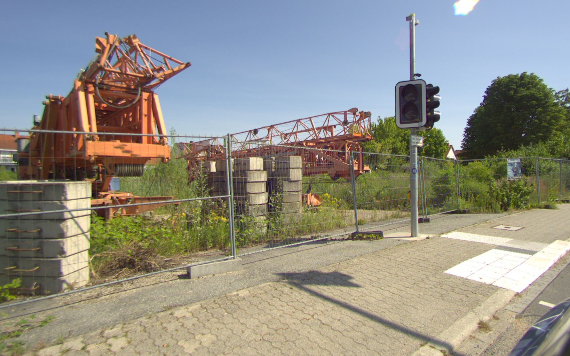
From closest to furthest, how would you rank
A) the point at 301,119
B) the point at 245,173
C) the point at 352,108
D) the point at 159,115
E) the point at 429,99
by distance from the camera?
the point at 159,115
the point at 429,99
the point at 245,173
the point at 352,108
the point at 301,119

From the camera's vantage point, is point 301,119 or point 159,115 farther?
point 301,119

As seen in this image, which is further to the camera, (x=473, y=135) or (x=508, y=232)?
(x=473, y=135)

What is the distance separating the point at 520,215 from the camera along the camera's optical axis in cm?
1001

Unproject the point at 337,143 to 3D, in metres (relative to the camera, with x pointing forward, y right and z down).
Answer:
(12.48, 2.07, -1.29)

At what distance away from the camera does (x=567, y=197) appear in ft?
48.1

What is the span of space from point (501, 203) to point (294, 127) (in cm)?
838

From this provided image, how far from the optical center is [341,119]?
1227 centimetres

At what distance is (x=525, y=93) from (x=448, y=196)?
37.4m

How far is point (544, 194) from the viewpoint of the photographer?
537 inches

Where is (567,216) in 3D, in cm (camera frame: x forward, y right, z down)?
(981, 875, 116)

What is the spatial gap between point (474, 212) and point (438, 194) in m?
2.20

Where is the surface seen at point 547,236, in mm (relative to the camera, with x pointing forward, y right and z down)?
(6829, 5653, 1203)

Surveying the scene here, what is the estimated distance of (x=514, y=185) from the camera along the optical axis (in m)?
12.3

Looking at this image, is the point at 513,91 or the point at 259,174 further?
the point at 513,91

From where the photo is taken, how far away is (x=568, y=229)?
7.75m

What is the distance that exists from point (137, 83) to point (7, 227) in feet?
9.55

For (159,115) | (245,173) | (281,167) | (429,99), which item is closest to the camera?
(159,115)

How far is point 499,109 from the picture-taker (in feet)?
140

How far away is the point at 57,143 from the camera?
13.0 m

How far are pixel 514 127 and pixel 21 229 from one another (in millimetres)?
49830

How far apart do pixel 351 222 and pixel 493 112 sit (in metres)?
43.8

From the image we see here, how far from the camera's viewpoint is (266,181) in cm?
872
